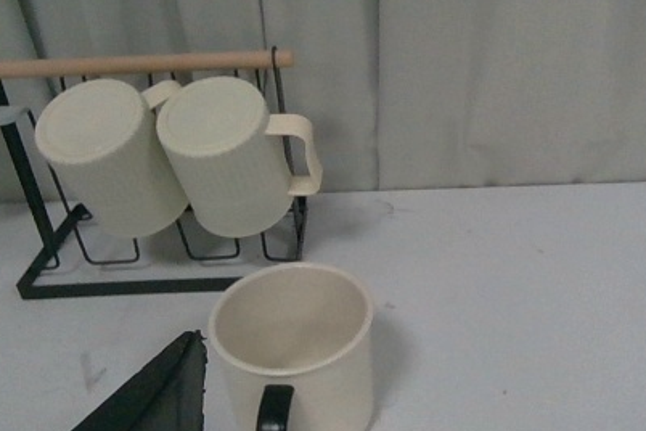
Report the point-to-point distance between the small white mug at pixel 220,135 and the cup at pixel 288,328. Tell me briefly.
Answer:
Around 136 millimetres, point to point.
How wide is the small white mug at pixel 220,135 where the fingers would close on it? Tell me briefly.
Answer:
96 millimetres wide.
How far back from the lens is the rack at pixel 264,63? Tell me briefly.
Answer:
The camera is 486 millimetres from the rack at pixel 264,63.
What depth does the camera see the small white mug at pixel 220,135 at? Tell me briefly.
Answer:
423 millimetres.
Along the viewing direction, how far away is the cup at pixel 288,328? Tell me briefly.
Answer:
Approximately 431 millimetres.
